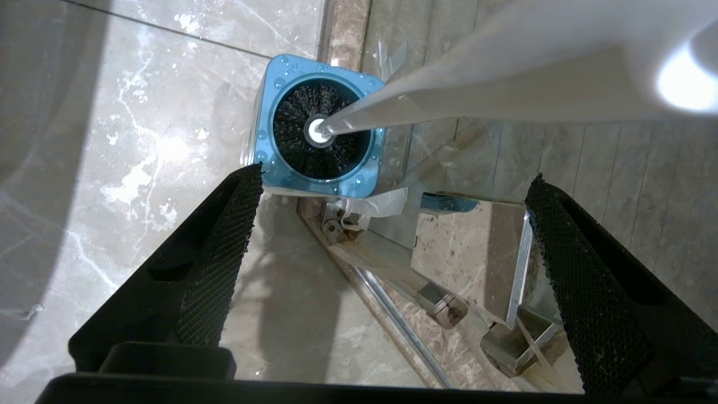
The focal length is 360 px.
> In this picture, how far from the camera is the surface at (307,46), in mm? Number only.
436
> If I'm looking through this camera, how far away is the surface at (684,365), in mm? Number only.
66
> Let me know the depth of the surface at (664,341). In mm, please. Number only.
70
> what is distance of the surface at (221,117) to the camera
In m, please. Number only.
0.41
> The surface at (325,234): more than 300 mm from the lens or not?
yes
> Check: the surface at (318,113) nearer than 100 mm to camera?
no
